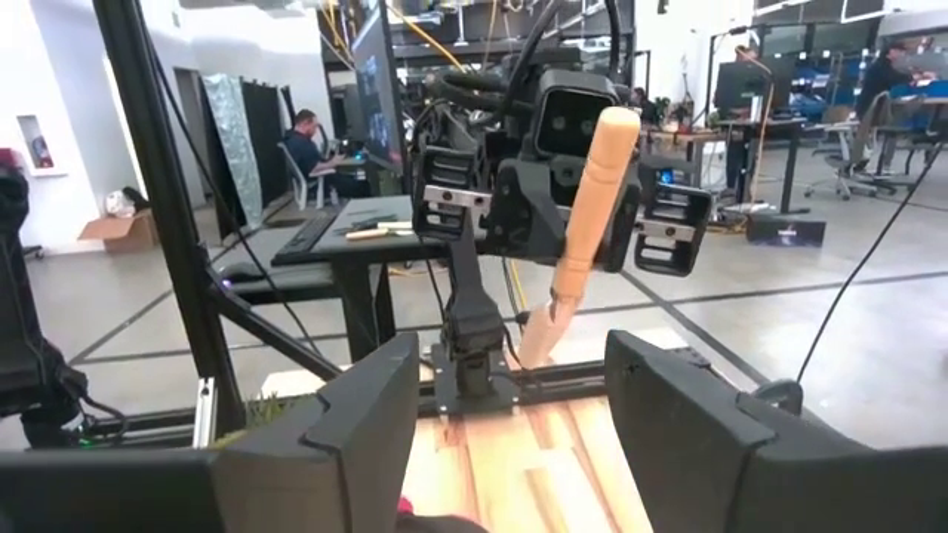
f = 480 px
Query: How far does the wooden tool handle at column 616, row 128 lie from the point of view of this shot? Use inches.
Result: ~7.5 in
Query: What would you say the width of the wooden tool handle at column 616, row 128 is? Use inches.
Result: ~0.7 in
